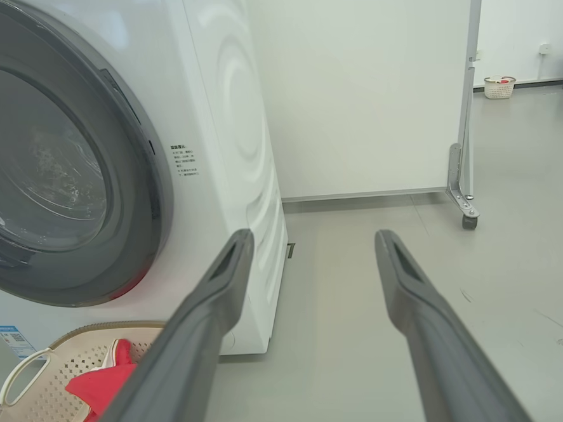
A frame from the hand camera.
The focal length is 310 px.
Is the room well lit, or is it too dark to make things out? The room is brightly and evenly lit, so things are easy to make out.
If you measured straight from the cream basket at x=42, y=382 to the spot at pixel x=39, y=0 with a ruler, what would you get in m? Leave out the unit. 0.599
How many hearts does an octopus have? Three
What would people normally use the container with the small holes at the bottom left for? Holding or carrying laundry
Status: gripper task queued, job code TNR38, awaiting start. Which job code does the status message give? The job code is TNR38.
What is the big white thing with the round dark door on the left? It is a front-loading washing machine.
